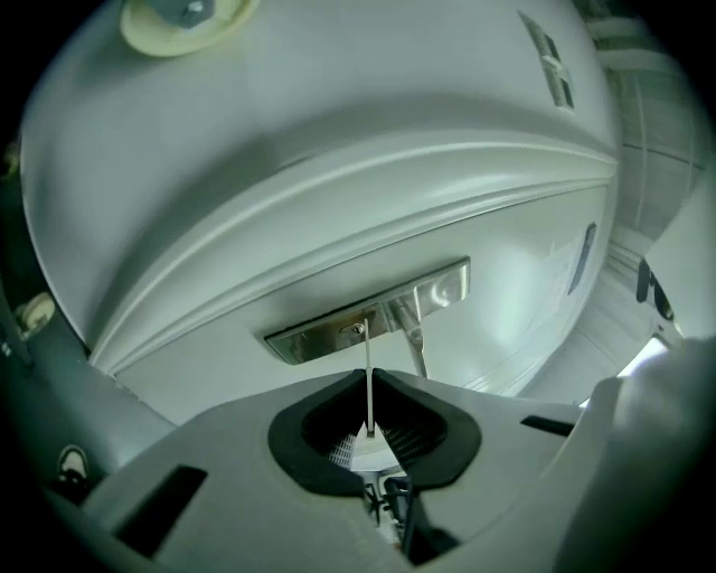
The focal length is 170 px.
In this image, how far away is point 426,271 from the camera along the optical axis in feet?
0.76

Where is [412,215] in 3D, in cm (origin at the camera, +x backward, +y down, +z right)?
(-18.2, -8.0, 5.6)

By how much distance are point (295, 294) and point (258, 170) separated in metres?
0.15

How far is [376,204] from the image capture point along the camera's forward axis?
0.16 metres

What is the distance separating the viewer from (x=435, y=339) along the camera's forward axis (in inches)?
12.27

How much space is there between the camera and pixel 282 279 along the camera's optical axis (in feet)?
0.64

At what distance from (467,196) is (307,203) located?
186 mm

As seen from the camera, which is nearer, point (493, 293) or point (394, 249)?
point (394, 249)

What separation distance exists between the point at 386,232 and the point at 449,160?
104 mm

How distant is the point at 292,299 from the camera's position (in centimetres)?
21.3

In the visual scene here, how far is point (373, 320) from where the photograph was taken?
23.9 centimetres

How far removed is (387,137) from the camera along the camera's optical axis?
4.86 inches

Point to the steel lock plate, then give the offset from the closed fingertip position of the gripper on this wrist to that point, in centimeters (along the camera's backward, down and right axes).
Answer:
(336, 334), offset (-12.9, 1.9, -4.8)

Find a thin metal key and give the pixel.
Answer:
(369, 381)

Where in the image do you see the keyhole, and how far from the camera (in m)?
(358, 327), 0.240 m

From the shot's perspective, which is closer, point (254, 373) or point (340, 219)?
point (340, 219)

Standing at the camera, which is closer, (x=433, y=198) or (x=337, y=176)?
(x=337, y=176)

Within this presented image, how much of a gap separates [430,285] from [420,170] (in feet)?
0.49

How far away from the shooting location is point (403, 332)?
0.928ft

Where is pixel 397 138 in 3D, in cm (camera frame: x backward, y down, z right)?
(-12.4, -13.4, 3.1)
